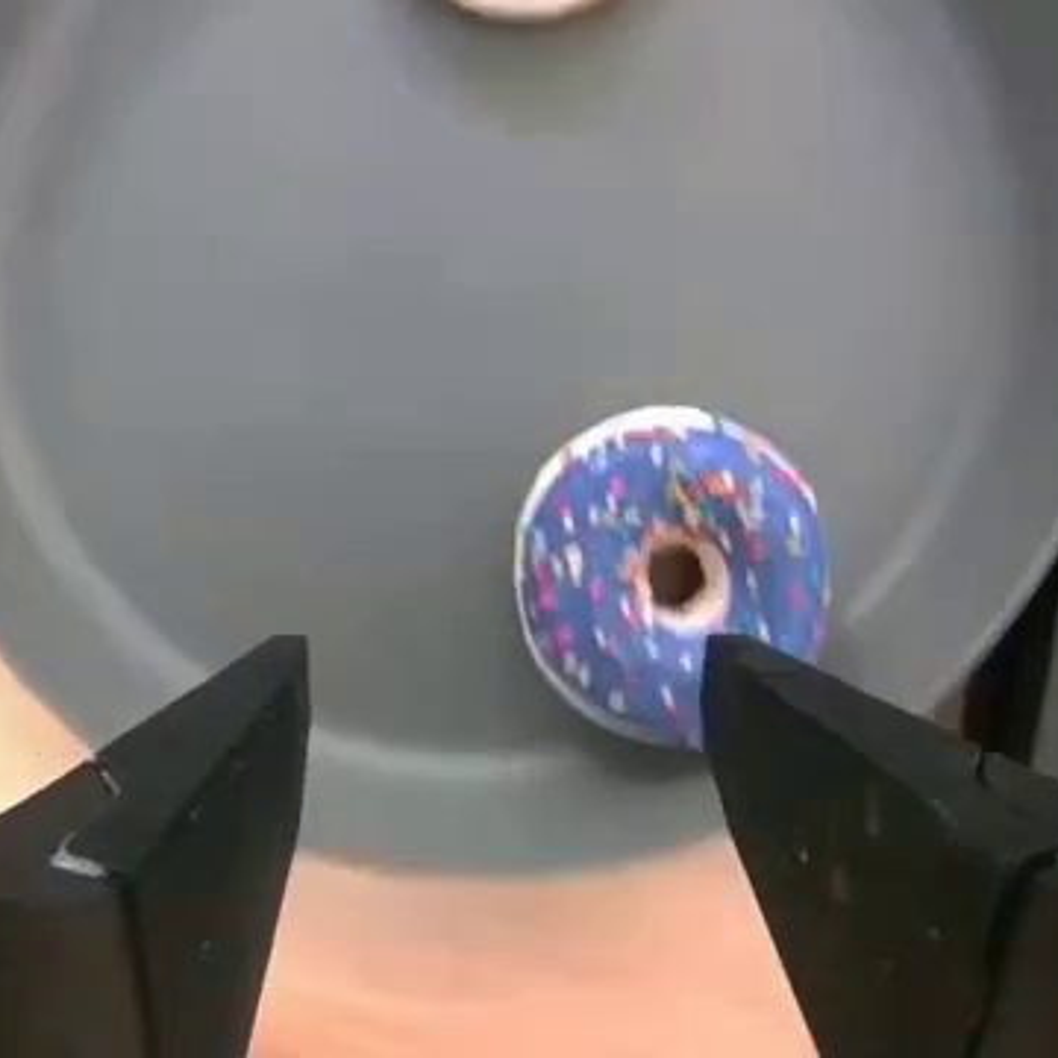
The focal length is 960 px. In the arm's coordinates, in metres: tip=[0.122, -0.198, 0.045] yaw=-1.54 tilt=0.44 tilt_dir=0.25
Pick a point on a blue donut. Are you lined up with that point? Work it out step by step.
Blue donut: pixel (677, 574)
Spot straight below the gripper: (528, 663)
Gap right in the picture ~ 0.023 m
Gap up in the picture ~ 0.013 m
Picture right, in the arm's axes = (cos(yaw), sin(yaw)) = (cos(-1.54), sin(-1.54)) = (0.031, -1.000)
Picture up, in the arm's axes = (-sin(yaw), cos(yaw)) = (1.000, 0.031)
Move = gap right * picture right + gap up * picture up = 0.023 * (0.031, -1.000) + 0.013 * (1.000, 0.031) = (0.014, -0.023) m
New position = tip + move = (0.122, -0.198) + (0.014, -0.023) = (0.136, -0.221) m
Length of the move = sqrt(0.014**2 + (-0.023)**2) = 0.027 m
Lined up (within 0.02 m)? 0.027 >= 0.02, so no
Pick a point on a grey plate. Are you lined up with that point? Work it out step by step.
Grey plate: pixel (239, 354)
Spot straight below the gripper: (528, 663)
Gap right in the picture ~ -0.049 m
Gap up in the picture ~ 0.052 m
Picture right, in the arm's axes = (cos(yaw), sin(yaw)) = (cos(-1.54), sin(-1.54)) = (0.031, -1.000)
Picture up, in the arm's axes = (-sin(yaw), cos(yaw)) = (1.000, 0.031)
Move = gap right * picture right + gap up * picture up = -0.049 * (0.031, -1.000) + 0.052 * (1.000, 0.031) = (0.050, 0.051) m
New position = tip + move = (0.122, -0.198) + (0.050, 0.051) = (0.172, -0.147) m
Length of the move = sqrt(0.050**2 + 0.051**2) = 0.071 m
Lined up (within 0.02 m)? 0.071 >= 0.02, so no
